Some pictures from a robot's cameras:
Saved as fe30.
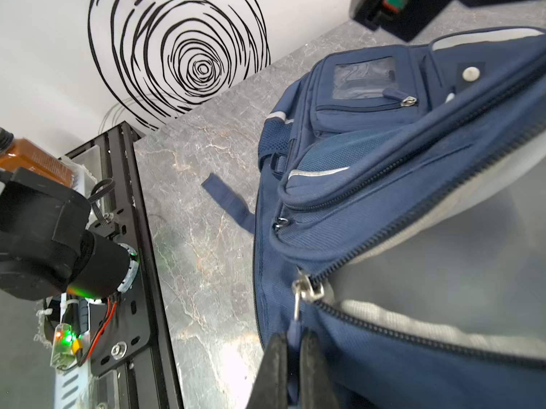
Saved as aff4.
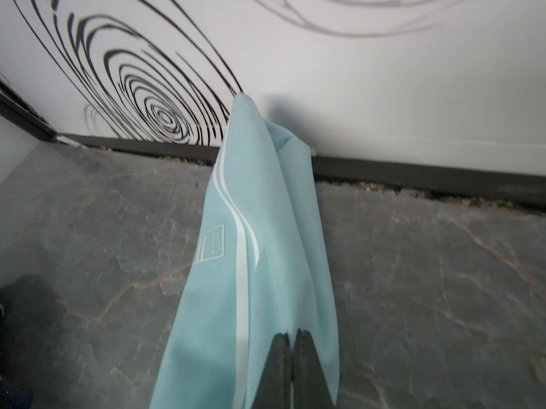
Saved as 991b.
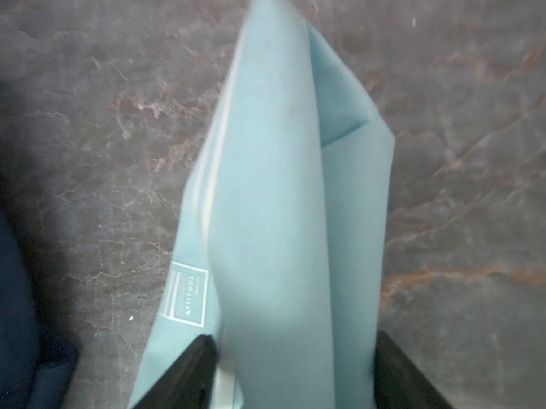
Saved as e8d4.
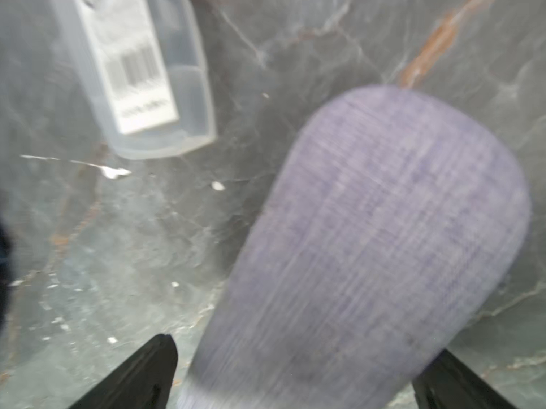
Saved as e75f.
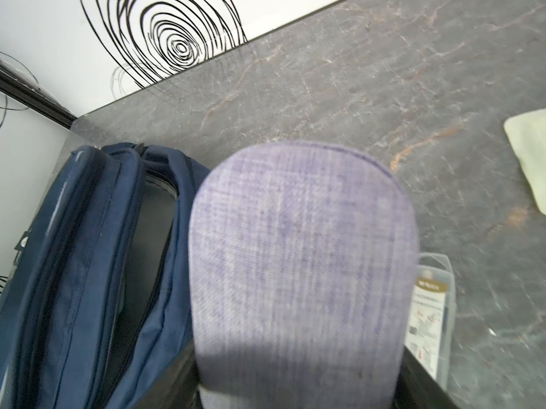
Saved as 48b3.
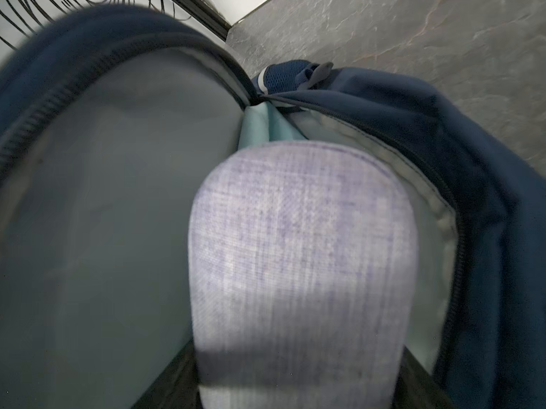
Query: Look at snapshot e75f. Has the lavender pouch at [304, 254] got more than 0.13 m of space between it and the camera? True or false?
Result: False
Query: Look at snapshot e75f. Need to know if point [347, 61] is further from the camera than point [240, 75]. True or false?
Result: False
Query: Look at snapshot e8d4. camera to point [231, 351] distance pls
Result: 0.077 m
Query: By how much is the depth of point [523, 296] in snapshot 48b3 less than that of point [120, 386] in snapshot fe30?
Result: 0.182 m
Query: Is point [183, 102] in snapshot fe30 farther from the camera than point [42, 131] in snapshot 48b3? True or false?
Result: True
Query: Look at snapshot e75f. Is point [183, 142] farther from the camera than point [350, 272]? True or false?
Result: True
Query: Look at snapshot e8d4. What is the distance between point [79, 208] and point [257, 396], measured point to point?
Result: 0.126 m
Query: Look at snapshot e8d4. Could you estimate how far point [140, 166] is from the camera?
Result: 0.116 m
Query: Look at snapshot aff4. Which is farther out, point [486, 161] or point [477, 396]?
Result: Point [486, 161]
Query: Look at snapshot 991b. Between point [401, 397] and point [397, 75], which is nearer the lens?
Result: Point [401, 397]
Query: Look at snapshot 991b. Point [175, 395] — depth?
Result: 0.066 m
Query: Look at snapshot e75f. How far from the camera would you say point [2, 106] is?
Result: 0.632 m
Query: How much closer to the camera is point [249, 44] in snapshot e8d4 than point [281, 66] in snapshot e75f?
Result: 0.315 m
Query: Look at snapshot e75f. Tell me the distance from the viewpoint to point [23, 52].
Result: 0.594 m
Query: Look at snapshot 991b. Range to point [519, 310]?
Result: 0.093 m
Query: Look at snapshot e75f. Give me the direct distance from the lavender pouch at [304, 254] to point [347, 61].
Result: 0.363 m
